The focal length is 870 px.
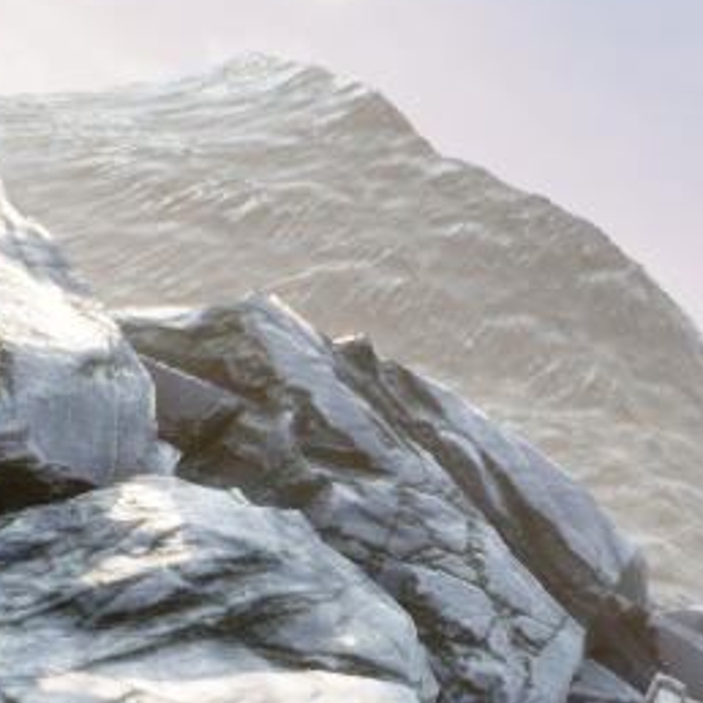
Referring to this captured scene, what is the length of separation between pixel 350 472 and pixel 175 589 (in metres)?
7.49

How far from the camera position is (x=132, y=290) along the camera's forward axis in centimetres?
8573

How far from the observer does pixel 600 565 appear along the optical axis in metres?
20.3

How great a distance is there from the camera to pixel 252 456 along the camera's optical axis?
60.9 feet

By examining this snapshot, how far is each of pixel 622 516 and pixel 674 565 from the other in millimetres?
9272

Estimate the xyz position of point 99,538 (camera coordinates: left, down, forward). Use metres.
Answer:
(3.11, 2.49, 11.73)

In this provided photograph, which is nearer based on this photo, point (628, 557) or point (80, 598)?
point (80, 598)

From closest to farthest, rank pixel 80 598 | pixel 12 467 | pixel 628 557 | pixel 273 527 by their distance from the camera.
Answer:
1. pixel 80 598
2. pixel 12 467
3. pixel 273 527
4. pixel 628 557

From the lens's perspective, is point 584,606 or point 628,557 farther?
point 628,557

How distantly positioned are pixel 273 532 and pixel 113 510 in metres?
2.40

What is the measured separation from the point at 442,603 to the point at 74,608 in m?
7.32

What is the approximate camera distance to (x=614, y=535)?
22007 millimetres

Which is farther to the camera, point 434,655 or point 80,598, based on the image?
point 434,655

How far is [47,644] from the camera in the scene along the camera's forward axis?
31.8ft

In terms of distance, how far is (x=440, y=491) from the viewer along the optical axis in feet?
62.1

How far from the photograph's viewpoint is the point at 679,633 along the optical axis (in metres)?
19.6

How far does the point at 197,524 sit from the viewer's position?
41.3ft

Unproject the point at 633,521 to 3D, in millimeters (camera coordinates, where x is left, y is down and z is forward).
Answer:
(-21105, 12901, 61697)

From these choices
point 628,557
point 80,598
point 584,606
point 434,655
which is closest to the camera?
point 80,598

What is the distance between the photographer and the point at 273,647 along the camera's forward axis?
11.1 m

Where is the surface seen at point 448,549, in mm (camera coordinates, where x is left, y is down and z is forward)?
(-1971, 4063, 17212)

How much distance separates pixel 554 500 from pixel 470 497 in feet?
9.15

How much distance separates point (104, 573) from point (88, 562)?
413 mm
